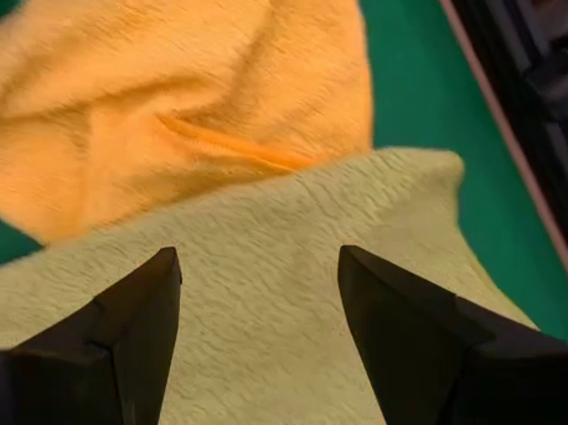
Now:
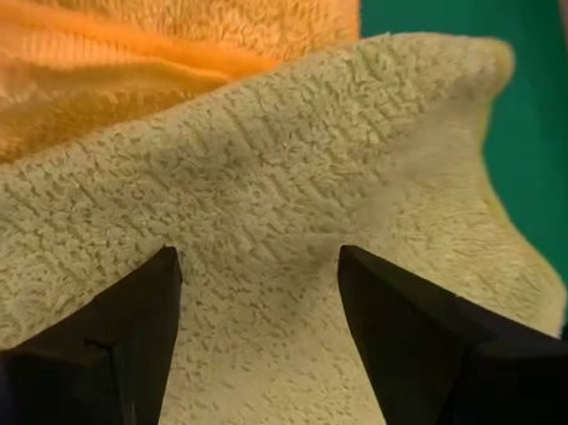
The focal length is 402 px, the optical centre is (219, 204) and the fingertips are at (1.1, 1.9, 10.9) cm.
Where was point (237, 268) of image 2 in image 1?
[306, 284]
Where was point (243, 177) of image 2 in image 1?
[312, 223]
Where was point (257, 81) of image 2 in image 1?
[310, 171]
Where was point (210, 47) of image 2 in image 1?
[281, 152]
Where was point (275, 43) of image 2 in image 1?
[320, 153]
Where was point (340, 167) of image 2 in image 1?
[371, 222]
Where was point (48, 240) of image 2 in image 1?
[188, 251]
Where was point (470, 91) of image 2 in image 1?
[442, 180]
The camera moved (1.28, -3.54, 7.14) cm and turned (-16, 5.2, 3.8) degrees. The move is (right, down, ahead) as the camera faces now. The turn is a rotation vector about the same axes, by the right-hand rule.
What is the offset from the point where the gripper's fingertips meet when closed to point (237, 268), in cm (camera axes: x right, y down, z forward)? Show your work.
Same point in image 1: (306, 284)
Lens distortion: small
With the camera's turn undone = (306, 284) rotated by (16, -5.2, -3.8) degrees = (269, 166)
Parallax in y = 166 − 268 = -102 px
Pixels from centre = 166 − 204 = -38 px
Depth = (focal length × move down − pixels from centre × move ahead) ÷ parallax = (402 × (-3.54) − (-38) × 7.14) ÷ (-102) = (-1423.08 − (-271.32)) ÷ (-102) = -1151.76 ÷ (-102) = 11.3 cm
Right of the camera = (x − centre x) × depth ÷ focal length = (237 − 219) × 11.3 ÷ 402 = 0.5 cm
Down from the camera = (y − centre y) × depth ÷ focal length = (268 − 204) × 11.3 ÷ 402 = 1.8 cm
From the fingertips = (right, down, depth) − fingertips = (0.5, 1.8, 11.3) − (1.1, 1.9, 10.9) = (-0.6, -0.1, 0.4) cm
Between the fingers? yes
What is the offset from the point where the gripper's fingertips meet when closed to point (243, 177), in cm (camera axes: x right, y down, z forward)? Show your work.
Same point in image 1: (312, 223)
Lens distortion: small
With the camera's turn undone = (312, 223) rotated by (16, -5.2, -3.8) degrees = (273, 105)
Parallax in y = 105 − 177 = -72 px
Pixels from centre = 105 − 204 = -99 px
Depth = (focal length × move down − pixels from centre × move ahead) ÷ parallax = (402 × (-3.54) − (-99) × 7.14) ÷ (-72) = (-1423.08 − (-706.86)) ÷ (-72) = -716.22 ÷ (-72) = 9.9 cm
Right of the camera = (x − centre x) × depth ÷ focal length = (243 − 219) × 9.9 ÷ 402 = 0.6 cm
Down from the camera = (y − centre y) × depth ÷ focal length = (177 − 204) × 9.9 ÷ 402 = -0.7 cm
From the fingertips = (right, down, depth) − fingertips = (0.6, -0.7, 9.9) − (1.1, 1.9, 10.9) = (-0.5, -2.6, -1.0) cm
Between the fingers? no
